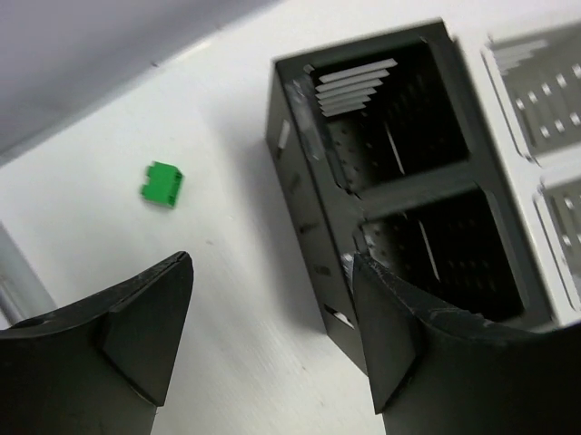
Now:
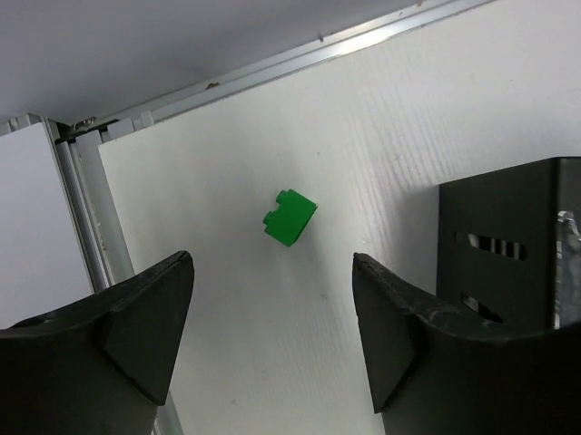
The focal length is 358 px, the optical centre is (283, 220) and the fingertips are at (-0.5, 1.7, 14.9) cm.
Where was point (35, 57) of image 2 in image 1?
out of view
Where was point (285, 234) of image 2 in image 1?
[163, 200]
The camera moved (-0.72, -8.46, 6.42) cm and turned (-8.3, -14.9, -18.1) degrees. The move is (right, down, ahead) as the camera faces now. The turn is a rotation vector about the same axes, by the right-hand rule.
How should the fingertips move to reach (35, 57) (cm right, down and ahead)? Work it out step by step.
Match in image 1: out of view, so can't triangulate
Depth: about 21.4 cm
Right of the camera: about -15.1 cm
Down from the camera: about -9.9 cm
Offset = (right, down, depth) - fingertips = (-15.1, -9.9, 21.4) - (-0.5, 1.7, 14.9) = (-14.6, -11.6, 6.5) cm
Between the fingers? no
